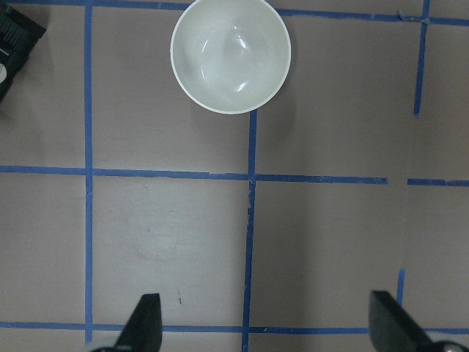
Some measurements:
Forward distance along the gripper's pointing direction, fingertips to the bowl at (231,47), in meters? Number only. 0.350
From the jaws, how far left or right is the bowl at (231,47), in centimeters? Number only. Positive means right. -1.9
